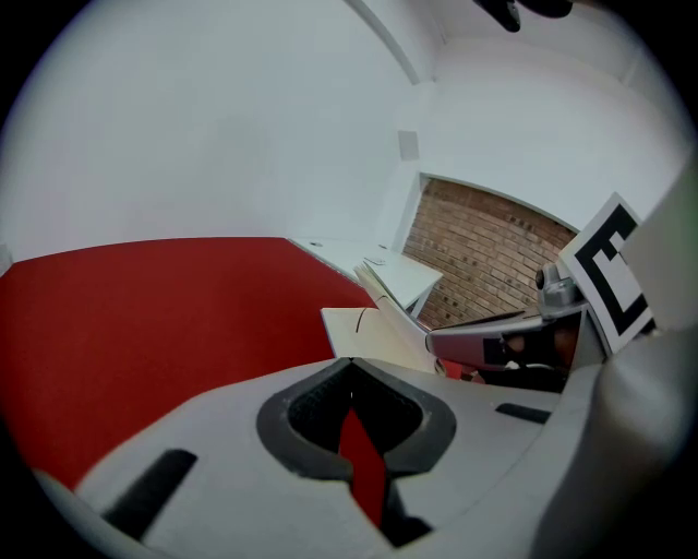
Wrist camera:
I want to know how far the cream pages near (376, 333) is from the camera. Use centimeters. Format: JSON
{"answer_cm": 30.2}
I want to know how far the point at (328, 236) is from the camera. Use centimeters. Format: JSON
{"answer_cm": 92.3}
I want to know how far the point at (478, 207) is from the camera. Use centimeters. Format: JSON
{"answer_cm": 98.7}
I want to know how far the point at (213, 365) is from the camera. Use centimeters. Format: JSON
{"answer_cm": 15.5}
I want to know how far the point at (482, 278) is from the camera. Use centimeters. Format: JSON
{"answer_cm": 103.6}
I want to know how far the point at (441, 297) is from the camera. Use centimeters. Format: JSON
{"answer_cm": 125.7}
